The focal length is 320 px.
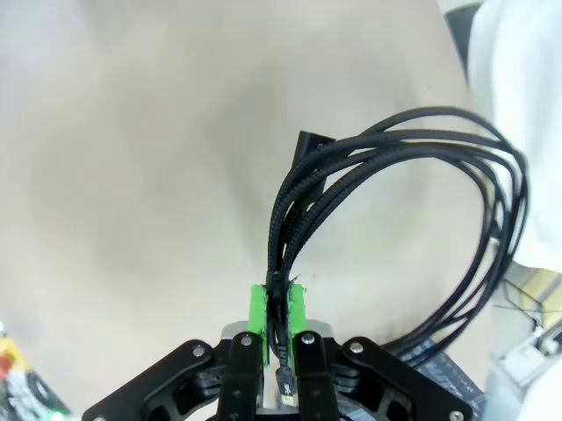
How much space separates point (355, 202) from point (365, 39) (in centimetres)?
14.5

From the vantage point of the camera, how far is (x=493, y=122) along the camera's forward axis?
0.781 feet

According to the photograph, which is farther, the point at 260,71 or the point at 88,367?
the point at 88,367

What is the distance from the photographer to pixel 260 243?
0.278 m

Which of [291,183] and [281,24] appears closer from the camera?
[291,183]

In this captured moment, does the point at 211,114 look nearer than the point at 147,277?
Yes

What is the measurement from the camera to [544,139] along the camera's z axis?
0.191 meters

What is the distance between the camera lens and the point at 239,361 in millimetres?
91

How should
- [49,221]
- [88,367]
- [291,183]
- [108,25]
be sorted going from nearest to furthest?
[291,183]
[108,25]
[49,221]
[88,367]

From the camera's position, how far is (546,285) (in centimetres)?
122.2

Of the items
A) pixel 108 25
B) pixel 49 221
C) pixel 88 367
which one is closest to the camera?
pixel 108 25

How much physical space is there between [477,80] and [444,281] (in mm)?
216

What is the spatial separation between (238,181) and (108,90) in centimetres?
13.7

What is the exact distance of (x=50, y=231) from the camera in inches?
9.88

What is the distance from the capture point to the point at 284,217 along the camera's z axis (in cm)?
13.3

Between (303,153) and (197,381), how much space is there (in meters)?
0.189

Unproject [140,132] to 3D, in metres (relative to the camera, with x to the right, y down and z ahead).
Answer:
(-0.115, -0.070, 0.238)

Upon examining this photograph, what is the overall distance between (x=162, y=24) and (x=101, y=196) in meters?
0.156

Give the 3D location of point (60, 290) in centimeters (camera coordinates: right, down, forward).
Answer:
(-23.1, 7.6, 27.0)

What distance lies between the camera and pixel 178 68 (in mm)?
226

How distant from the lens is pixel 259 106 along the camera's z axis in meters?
0.243

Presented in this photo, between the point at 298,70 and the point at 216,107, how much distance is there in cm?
7.2

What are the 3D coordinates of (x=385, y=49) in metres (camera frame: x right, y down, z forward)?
(0.090, -0.146, 0.238)
